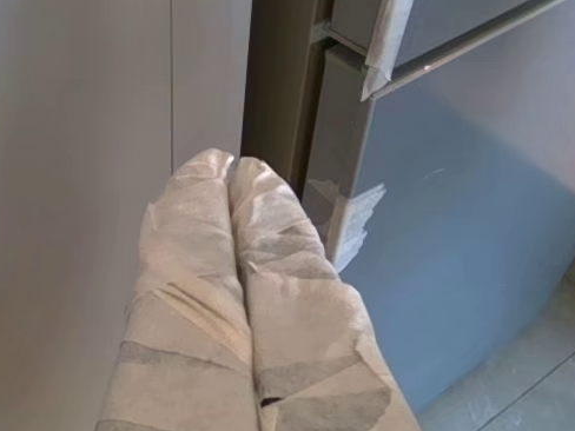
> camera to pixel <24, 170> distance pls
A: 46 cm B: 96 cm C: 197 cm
A
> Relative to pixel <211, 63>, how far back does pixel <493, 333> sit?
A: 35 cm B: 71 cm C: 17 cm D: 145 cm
B
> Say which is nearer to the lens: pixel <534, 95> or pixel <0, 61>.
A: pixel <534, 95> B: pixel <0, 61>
B
